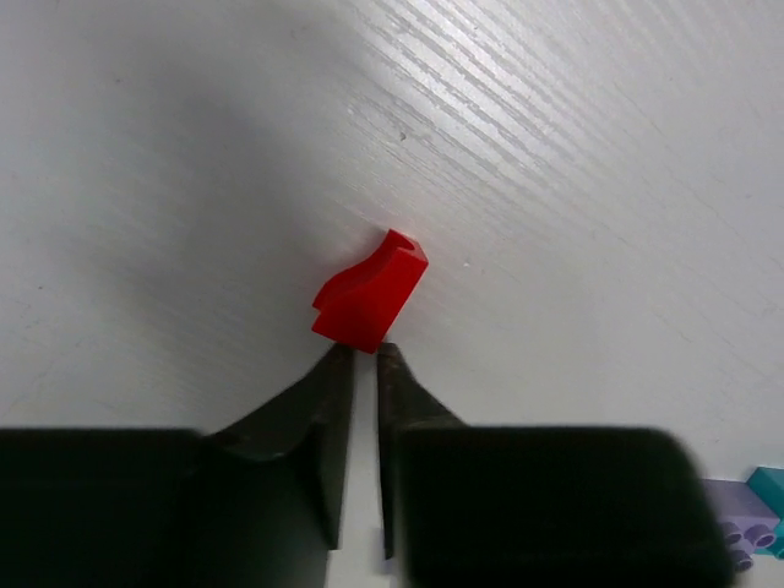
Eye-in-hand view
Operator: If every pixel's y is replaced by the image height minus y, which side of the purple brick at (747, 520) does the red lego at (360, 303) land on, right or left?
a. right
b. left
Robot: b.
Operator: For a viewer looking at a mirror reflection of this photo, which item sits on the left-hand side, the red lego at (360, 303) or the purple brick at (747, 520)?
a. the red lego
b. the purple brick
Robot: b.
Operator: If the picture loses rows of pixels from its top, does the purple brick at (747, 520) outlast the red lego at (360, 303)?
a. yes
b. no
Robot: a.
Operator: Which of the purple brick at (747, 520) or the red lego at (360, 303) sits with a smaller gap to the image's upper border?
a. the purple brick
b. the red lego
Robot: b.
